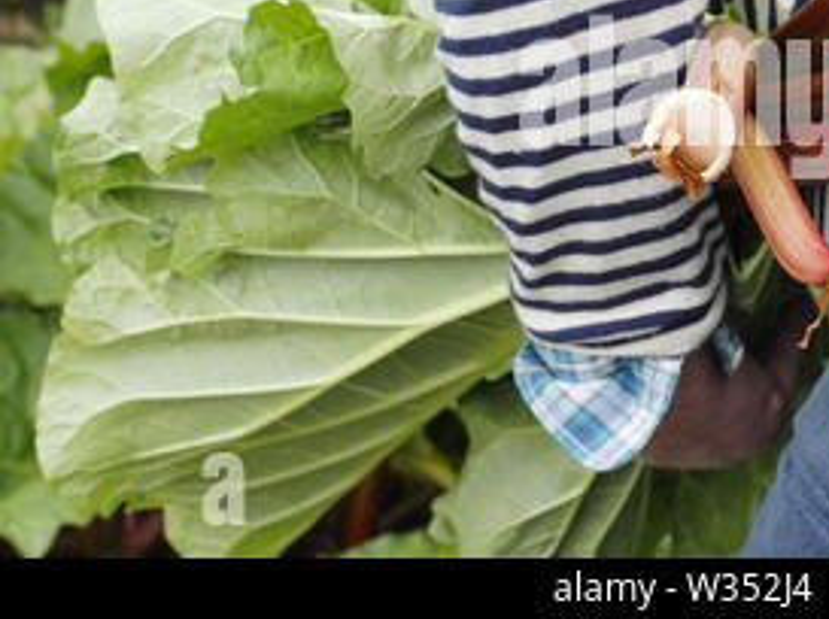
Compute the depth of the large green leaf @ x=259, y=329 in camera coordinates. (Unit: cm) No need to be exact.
Approximately 130 cm.

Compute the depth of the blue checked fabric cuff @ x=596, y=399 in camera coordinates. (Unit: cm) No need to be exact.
Approximately 111 cm.

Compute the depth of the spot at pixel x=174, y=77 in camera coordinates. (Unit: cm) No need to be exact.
Approximately 125 cm.

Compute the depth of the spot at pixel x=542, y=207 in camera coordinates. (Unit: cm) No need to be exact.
Approximately 101 cm.

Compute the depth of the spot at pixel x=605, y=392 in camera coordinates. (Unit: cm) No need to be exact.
Approximately 111 cm.

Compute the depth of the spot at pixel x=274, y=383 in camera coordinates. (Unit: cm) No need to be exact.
Approximately 131 cm.

